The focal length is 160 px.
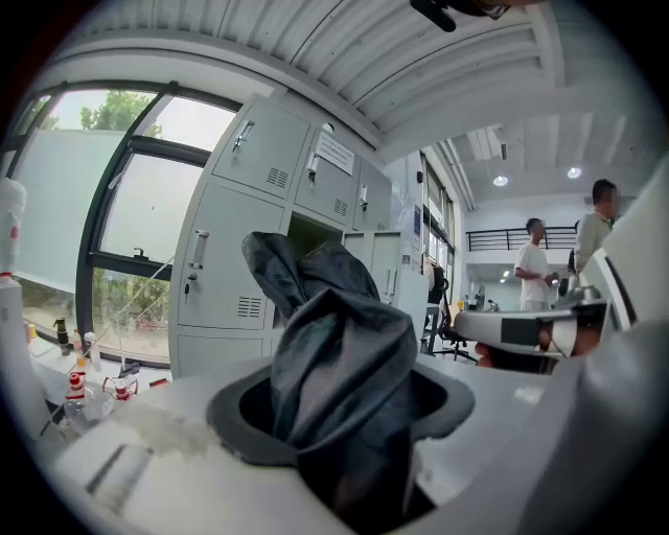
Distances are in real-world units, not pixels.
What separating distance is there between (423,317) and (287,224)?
1080 millimetres

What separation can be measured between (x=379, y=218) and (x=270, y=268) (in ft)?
2.690

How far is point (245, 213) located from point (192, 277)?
243 millimetres

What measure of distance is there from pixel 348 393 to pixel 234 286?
0.473 m

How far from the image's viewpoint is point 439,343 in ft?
6.334

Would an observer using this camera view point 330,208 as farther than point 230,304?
Yes

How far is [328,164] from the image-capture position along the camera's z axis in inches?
24.30

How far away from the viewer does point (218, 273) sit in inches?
15.51

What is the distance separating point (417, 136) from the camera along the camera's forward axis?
1.041 meters

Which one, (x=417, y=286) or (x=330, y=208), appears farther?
(x=417, y=286)

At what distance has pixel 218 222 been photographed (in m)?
0.390

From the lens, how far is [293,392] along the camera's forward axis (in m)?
0.066

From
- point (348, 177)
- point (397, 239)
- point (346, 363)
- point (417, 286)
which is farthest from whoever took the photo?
point (417, 286)

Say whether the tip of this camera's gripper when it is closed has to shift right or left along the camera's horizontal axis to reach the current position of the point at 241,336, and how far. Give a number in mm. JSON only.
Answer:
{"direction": "left", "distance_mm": 304}

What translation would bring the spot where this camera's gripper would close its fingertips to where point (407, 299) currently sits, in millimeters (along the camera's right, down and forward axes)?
(401, 124, 752)

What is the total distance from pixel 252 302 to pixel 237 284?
0.071 metres

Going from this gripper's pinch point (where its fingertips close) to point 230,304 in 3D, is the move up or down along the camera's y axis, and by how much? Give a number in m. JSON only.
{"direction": "down", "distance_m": 0.053}

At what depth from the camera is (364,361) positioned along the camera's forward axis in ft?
0.229

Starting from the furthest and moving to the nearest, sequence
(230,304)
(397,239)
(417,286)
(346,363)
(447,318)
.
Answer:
1. (447,318)
2. (417,286)
3. (397,239)
4. (230,304)
5. (346,363)

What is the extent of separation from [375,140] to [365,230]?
123.7cm

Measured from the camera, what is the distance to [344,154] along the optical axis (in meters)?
0.670

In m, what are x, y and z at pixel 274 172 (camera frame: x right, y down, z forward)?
(-0.218, -0.338, 0.483)

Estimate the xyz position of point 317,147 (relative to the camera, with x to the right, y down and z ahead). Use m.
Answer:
(-0.083, -0.524, 0.580)

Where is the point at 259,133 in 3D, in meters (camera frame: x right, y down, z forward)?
(-0.280, -0.495, 0.435)

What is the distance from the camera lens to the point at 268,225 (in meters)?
0.481

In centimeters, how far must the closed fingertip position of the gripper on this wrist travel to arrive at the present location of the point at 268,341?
47.8
